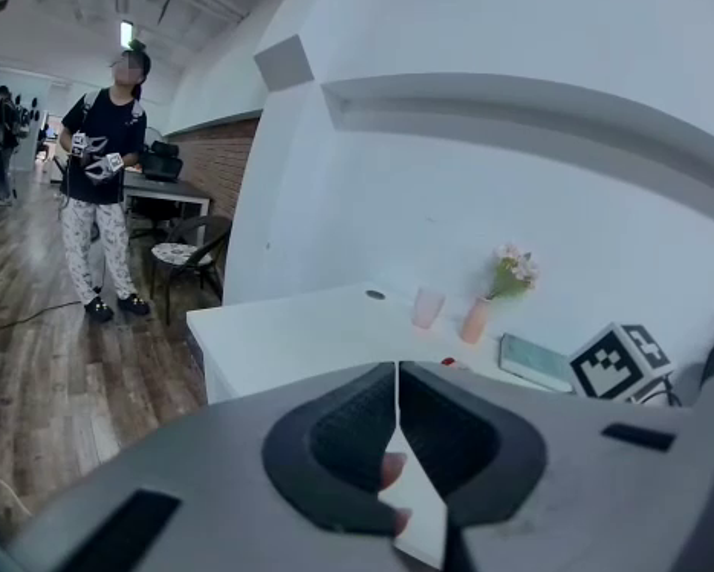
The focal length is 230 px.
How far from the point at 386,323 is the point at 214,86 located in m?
2.761

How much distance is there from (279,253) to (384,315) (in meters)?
0.599

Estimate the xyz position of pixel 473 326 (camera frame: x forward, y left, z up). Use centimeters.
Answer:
(56.6, -30.2, -11.6)

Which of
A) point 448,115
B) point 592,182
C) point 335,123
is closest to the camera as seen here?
point 592,182

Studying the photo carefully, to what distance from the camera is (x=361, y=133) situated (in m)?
0.820

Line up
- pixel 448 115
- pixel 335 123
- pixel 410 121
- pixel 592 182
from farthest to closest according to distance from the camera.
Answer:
1. pixel 335 123
2. pixel 410 121
3. pixel 448 115
4. pixel 592 182

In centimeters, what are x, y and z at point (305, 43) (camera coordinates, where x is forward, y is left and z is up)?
(59.3, 24.2, 90.7)

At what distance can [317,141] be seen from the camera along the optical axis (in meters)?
0.864

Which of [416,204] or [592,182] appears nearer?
[592,182]

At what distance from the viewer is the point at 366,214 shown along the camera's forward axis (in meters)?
0.854

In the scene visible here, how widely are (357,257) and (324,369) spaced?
0.583 metres

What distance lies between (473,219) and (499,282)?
219mm

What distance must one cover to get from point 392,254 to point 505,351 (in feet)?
1.574

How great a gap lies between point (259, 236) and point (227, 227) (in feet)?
2.388

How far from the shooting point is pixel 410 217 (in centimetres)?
74.6

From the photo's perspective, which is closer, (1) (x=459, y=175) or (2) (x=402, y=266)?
(1) (x=459, y=175)

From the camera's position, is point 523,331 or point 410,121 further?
point 410,121

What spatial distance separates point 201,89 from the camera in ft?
6.404

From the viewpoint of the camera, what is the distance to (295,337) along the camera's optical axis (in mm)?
449

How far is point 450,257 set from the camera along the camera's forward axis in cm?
68.3

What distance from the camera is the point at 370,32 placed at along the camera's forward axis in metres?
0.561

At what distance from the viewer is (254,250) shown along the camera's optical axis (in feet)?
3.378

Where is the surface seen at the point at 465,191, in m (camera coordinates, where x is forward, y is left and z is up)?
(0.616, -0.332, 0.285)
